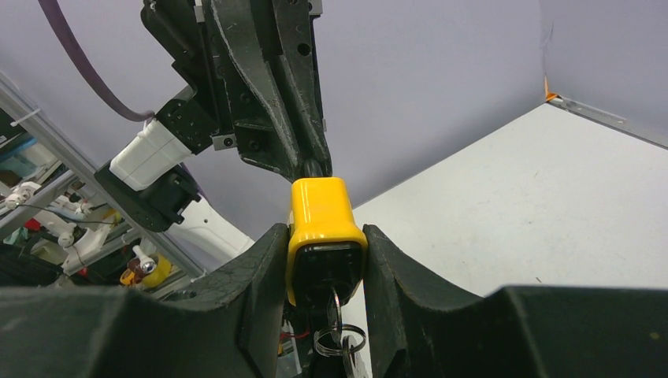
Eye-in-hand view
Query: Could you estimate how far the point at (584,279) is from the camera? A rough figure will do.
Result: That's 52 centimetres.
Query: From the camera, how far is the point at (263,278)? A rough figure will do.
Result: The point at (263,278) sits about 9 centimetres away.
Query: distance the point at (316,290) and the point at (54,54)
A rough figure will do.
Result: Around 72 centimetres, point to point.
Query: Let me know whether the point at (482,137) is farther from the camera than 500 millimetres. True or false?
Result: true
